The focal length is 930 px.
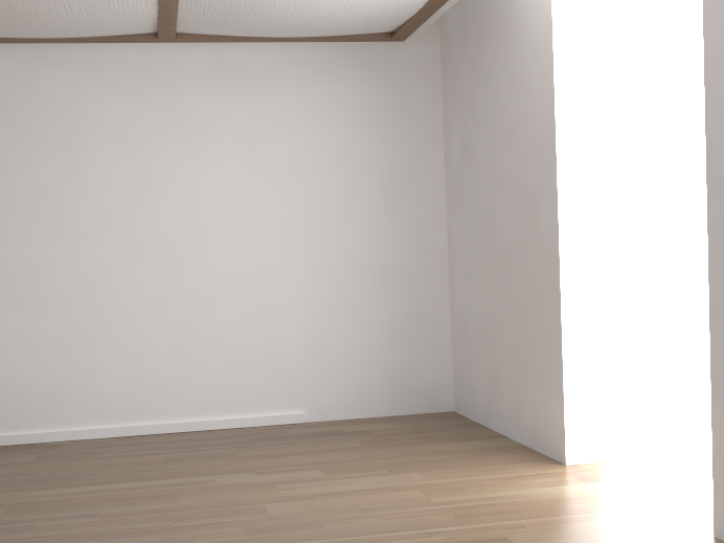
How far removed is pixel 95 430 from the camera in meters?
5.60

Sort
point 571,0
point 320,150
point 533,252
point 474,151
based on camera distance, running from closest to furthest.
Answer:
point 571,0
point 533,252
point 474,151
point 320,150

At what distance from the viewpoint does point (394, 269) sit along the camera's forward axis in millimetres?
6031

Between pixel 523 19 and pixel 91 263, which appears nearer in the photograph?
pixel 523 19

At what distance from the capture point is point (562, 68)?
4.45 metres

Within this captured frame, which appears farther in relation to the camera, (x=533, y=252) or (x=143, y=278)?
(x=143, y=278)

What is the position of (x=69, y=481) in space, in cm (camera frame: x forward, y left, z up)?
(448, 144, -104)

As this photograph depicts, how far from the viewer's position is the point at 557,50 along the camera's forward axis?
444cm

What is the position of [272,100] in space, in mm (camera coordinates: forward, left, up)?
(5854, 563, 1068)

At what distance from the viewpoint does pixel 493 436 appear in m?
5.22

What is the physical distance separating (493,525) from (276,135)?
315 centimetres

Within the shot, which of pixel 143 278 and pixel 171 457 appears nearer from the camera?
pixel 171 457

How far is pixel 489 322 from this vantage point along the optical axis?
213 inches

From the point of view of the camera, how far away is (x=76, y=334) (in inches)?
220

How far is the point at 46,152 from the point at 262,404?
203 centimetres

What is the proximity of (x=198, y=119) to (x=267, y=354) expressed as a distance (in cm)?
152

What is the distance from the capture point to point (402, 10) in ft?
16.7

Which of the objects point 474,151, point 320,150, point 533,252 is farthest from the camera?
point 320,150

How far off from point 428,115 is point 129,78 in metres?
1.90

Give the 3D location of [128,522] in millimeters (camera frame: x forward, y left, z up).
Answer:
(3715, 956, -1026)

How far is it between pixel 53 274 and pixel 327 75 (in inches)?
83.0

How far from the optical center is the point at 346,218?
235 inches

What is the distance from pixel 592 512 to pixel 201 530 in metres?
1.54
